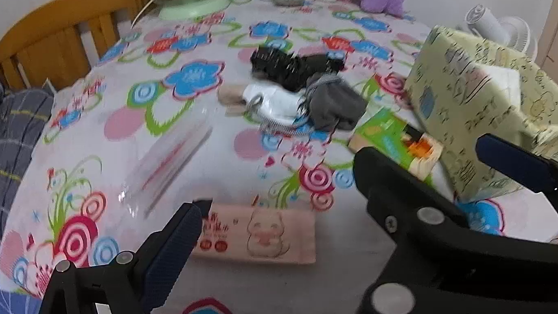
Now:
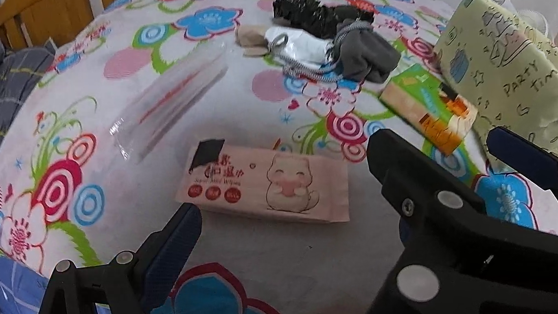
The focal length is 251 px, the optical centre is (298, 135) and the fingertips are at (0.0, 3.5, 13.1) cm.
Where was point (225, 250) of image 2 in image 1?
[218, 288]
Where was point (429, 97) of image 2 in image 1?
[392, 144]
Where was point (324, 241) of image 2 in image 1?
[297, 278]
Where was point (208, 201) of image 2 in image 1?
[202, 251]
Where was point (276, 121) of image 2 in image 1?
[255, 178]
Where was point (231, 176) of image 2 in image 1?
[219, 230]
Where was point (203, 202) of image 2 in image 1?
[198, 252]
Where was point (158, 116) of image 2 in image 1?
[156, 181]
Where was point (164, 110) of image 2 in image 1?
[161, 176]
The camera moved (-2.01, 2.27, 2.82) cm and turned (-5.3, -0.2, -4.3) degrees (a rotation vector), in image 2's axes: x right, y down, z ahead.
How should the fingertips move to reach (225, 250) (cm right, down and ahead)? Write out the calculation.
In image 1: (218, 288)
Lens distortion: too large to triangulate
Depth: about 11.1 cm
Right of the camera: about -3.6 cm
Down from the camera: about 5.7 cm
From the fingertips = (right, down, depth) - fingertips = (-3.6, 5.7, 11.1) - (0.0, 3.5, 13.1) = (-3.6, 2.2, -2.0) cm
Is that point where the fingertips would close? maybe
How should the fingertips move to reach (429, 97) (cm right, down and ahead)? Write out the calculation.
In image 1: (392, 144)
Lens distortion: too large to triangulate
Depth: about 16.4 cm
Right of the camera: about 9.6 cm
Down from the camera: about -2.7 cm
From the fingertips = (right, down, depth) - fingertips = (9.6, -2.7, 16.4) - (0.0, 3.5, 13.1) = (9.6, -6.2, 3.3) cm
Is that point where the fingertips would close? no
